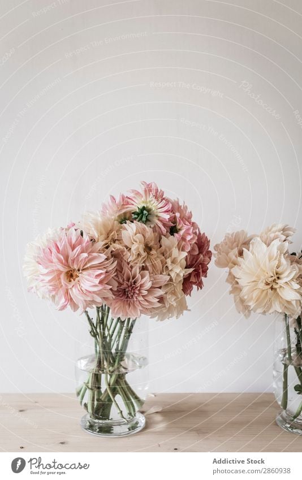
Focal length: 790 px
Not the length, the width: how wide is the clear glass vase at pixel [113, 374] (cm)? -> 12.8cm
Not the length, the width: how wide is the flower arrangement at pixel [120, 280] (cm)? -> 39.1cm
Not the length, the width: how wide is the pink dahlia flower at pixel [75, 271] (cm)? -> 13.1cm
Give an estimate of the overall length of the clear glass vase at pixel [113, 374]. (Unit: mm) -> 230mm
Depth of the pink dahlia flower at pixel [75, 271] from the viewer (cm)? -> 128.9cm
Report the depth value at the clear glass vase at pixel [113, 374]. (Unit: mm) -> 1399mm
